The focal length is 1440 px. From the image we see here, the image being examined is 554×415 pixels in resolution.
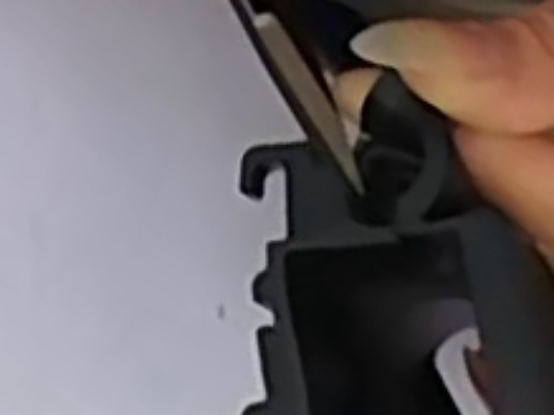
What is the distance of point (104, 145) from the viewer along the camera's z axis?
30.7 cm

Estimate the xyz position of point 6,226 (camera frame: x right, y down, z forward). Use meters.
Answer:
(-0.057, 0.004, 0.303)

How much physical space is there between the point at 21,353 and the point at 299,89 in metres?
0.107

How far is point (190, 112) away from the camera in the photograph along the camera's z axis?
308 millimetres

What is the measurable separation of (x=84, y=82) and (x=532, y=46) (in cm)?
12.0

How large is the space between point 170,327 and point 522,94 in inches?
4.48

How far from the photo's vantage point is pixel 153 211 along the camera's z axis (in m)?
0.306

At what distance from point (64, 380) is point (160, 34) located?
3.02 inches

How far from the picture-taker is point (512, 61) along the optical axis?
215 mm

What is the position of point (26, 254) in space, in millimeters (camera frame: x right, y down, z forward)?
(-53, 10, 303)

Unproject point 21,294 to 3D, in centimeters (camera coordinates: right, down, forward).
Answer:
(-5.4, 1.9, 30.2)

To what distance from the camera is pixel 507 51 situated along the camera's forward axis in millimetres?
216

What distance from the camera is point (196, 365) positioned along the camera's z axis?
302mm

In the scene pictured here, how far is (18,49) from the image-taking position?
30.8cm

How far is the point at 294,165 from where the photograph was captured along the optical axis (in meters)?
0.229

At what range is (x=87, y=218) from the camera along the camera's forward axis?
12.01 inches

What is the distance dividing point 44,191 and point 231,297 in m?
0.046
